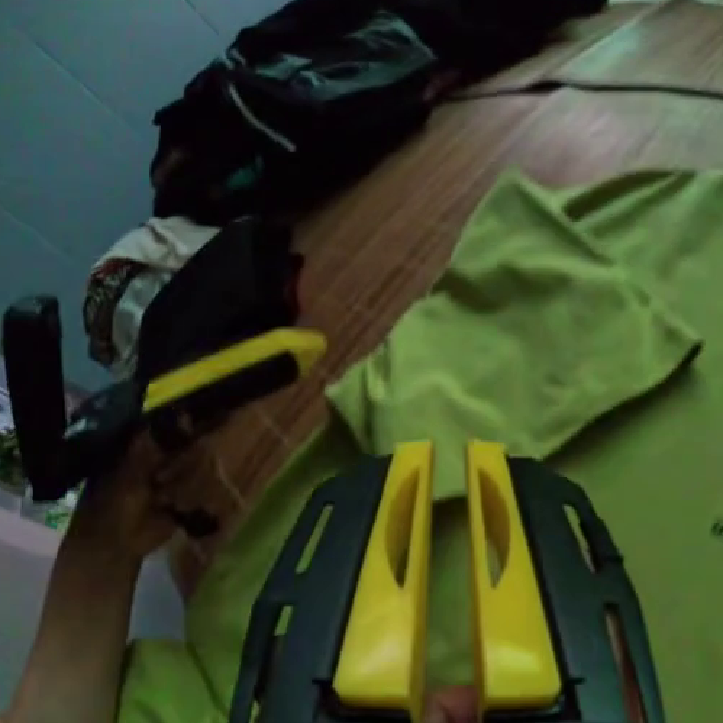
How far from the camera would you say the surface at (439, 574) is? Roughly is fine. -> 19 centimetres.
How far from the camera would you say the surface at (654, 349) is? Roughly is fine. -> 19 centimetres.
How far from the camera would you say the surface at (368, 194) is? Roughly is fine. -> 55 centimetres.
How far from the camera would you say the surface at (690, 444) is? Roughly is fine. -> 15 centimetres.
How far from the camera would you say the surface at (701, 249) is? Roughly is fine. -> 20 centimetres.
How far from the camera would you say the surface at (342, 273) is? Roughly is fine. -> 45 centimetres.
